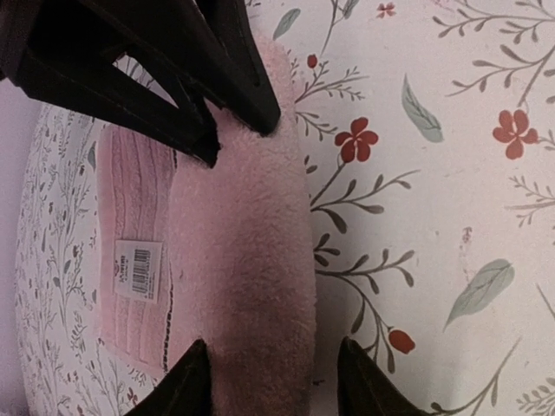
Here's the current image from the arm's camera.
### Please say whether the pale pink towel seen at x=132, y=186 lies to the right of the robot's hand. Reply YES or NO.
NO

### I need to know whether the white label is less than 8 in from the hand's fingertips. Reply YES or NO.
YES

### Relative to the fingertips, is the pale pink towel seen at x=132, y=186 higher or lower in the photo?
higher

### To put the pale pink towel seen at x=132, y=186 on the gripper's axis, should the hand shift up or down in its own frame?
up

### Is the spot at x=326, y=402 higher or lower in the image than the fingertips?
lower

